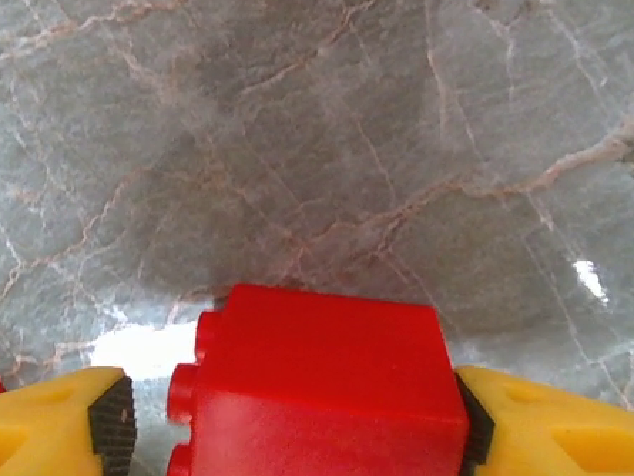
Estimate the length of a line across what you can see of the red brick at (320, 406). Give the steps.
Actual size ≈ 4.3 cm
Edges: (168, 406), (463, 406)
Apparent size = 463 − 168 = 295 px
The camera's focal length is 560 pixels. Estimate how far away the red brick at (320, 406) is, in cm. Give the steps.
Depth = focal length × actual size / apparent size = 560 × 4.3 / 295 = 8.2 cm
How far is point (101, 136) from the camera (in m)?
0.101
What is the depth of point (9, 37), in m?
0.097
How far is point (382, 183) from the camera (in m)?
0.098
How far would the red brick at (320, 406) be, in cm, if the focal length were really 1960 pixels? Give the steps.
Depth = focal length × actual size / apparent size = 1960 × 4.3 / 295 = 28.6 cm
